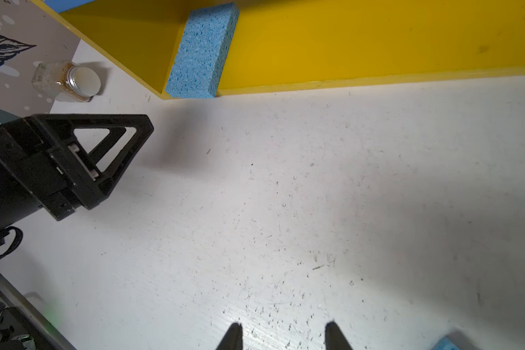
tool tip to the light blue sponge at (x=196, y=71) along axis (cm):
27
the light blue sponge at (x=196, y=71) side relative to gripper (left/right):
left
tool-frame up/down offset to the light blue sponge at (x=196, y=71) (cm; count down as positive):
-9
